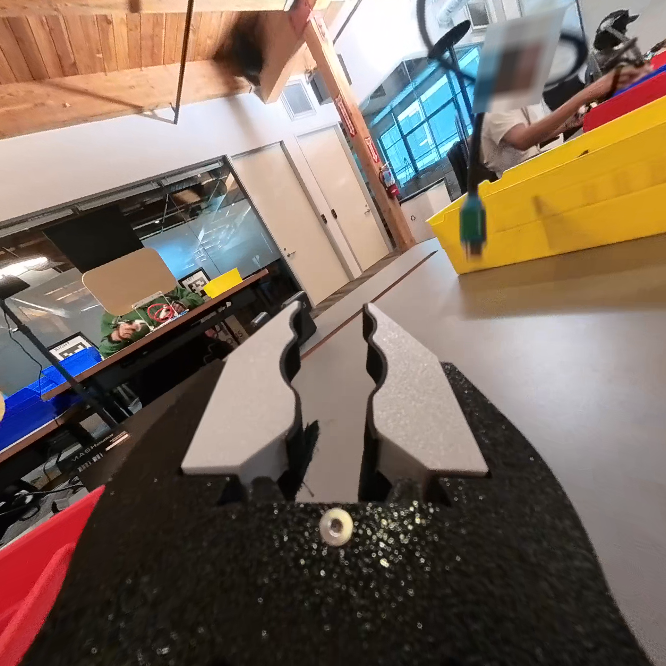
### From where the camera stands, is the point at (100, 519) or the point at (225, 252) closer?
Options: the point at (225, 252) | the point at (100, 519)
the point at (100, 519)

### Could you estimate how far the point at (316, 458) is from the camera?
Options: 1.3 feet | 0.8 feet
0.8 feet

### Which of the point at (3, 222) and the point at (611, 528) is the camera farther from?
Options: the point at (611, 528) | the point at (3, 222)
the point at (3, 222)

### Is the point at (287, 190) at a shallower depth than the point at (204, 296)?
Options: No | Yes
No

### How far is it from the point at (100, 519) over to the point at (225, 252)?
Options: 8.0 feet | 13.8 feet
13.8 feet

